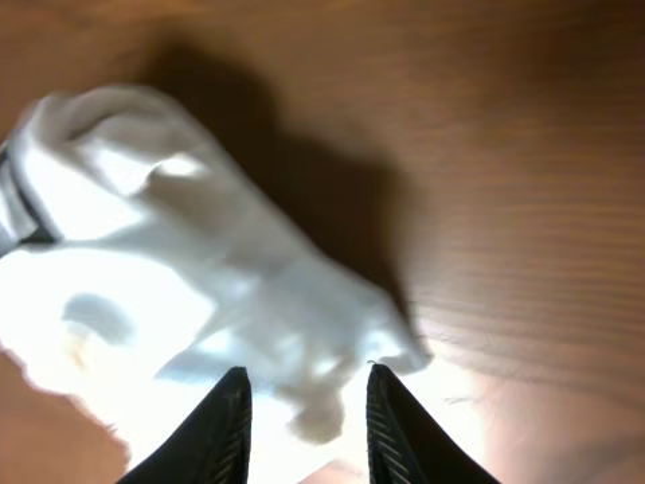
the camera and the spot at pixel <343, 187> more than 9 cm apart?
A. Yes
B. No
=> A
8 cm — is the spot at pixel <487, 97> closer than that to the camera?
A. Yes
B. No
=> B
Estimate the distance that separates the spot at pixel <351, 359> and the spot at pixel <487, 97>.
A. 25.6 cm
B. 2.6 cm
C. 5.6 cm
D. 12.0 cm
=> D
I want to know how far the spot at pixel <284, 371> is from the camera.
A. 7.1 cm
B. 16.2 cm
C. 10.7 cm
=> B
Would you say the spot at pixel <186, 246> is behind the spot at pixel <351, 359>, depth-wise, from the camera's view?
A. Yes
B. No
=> B
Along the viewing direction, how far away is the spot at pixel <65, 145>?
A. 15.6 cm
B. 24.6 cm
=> A
